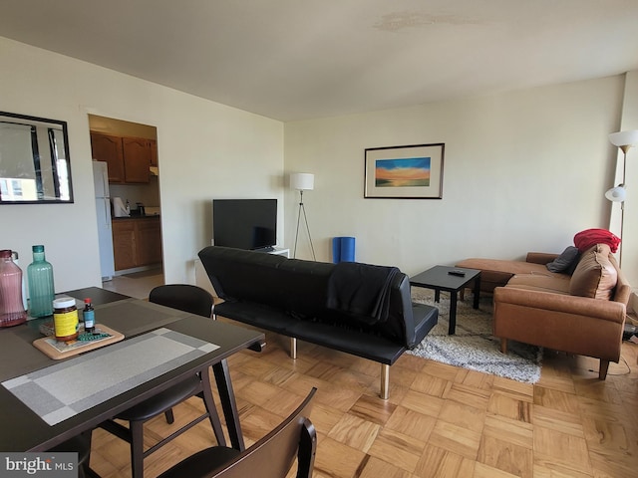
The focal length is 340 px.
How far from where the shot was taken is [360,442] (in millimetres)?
1776

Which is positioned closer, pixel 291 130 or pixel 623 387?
pixel 623 387

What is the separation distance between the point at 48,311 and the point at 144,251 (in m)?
4.44

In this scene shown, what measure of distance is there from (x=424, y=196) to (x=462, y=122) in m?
1.05

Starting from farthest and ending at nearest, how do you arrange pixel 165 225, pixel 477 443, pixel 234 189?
pixel 234 189 > pixel 165 225 > pixel 477 443

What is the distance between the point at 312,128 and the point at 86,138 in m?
3.26

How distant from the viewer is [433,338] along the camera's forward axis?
3.09m

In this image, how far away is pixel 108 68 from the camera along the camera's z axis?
339 centimetres

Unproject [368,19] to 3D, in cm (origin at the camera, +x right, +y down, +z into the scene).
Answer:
(35, -157, 243)

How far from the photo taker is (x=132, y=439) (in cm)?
130

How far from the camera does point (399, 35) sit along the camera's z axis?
8.73 ft

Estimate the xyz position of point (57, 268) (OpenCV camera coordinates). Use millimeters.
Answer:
(-2431, 273, 3158)

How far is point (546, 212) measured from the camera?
4039 millimetres

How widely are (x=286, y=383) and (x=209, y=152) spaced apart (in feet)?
10.9

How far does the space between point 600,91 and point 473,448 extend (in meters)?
3.99

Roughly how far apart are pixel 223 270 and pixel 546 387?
2.44 m

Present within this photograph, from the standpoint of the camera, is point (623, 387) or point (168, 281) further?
point (168, 281)

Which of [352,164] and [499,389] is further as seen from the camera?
[352,164]

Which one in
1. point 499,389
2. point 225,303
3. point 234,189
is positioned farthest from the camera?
point 234,189

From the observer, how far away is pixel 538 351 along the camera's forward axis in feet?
9.26

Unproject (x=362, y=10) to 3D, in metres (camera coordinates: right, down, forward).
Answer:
(0.30, -1.56, 2.31)

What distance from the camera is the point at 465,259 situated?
455 cm

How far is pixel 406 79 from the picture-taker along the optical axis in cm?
365
